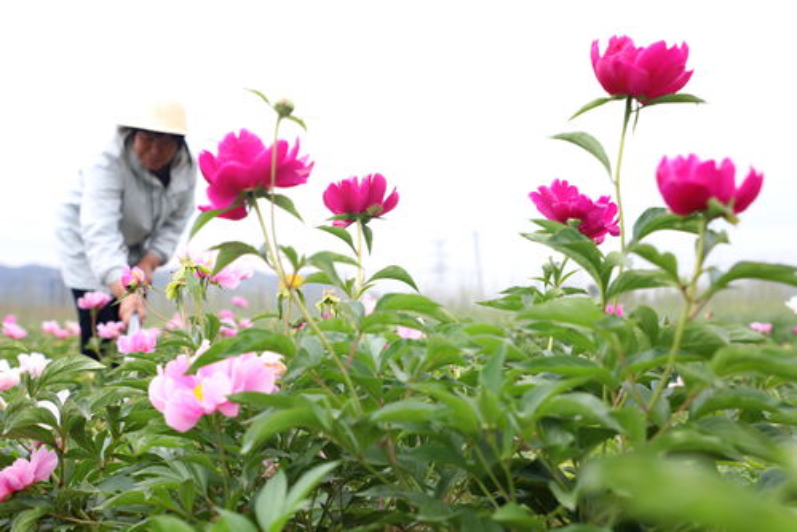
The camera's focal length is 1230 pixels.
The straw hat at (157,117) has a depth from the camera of 4.89 m.
